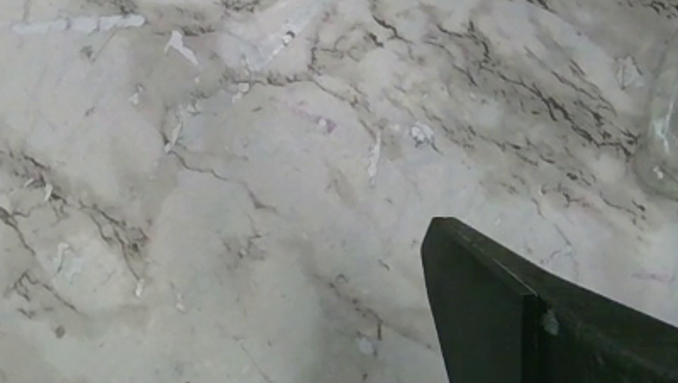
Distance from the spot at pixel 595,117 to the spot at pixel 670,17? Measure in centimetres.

approximately 4.2 centimeters

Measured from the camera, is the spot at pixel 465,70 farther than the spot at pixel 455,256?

yes

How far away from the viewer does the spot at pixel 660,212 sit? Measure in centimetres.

approximately 24.3 centimeters

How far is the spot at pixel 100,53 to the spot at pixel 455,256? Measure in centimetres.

approximately 20.0 centimeters

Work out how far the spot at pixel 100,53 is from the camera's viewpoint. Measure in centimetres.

approximately 28.2 centimeters

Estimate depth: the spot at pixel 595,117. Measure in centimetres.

approximately 25.0 centimeters

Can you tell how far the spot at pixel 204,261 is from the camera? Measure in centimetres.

approximately 26.1 centimeters

